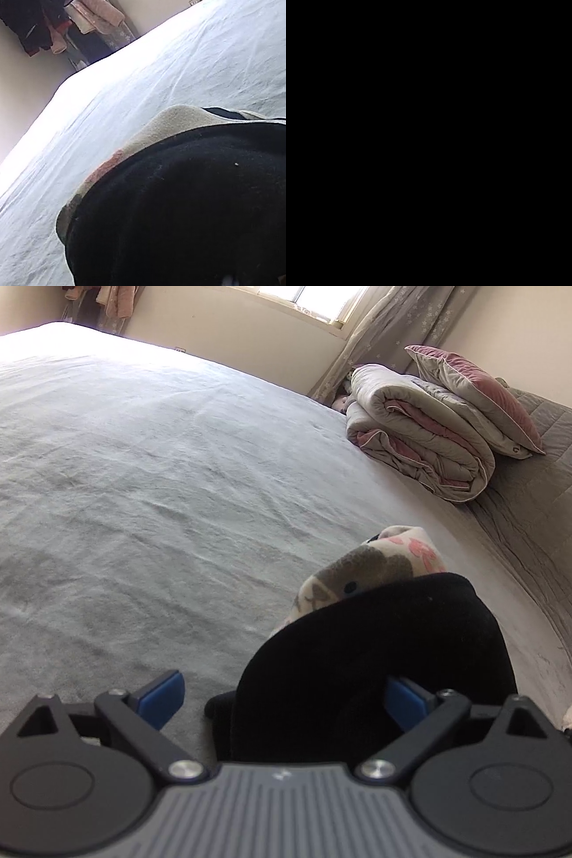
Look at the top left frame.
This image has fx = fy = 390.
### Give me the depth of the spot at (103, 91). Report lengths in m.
About 1.248 m

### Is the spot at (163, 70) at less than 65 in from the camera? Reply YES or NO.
YES

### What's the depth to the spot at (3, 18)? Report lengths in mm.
About 2540 mm

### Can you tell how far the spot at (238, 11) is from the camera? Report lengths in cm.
About 93.8 cm

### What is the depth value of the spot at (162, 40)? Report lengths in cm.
About 127.2 cm

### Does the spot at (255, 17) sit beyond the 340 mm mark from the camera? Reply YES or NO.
YES

